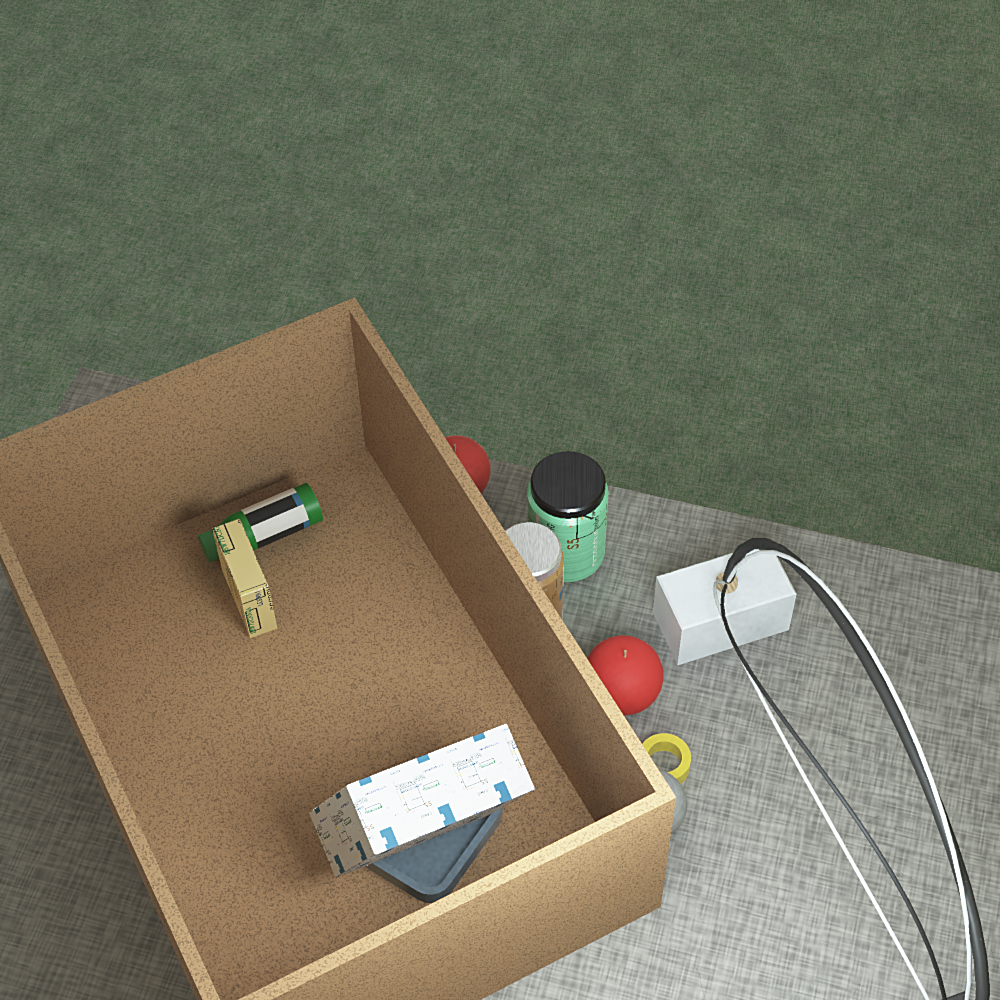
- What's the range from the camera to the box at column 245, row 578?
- It's roughly 6.0ft from the lens.
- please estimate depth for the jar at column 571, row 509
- It's 5.9ft away.
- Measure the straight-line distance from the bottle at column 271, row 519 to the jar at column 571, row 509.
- approx 1.0ft
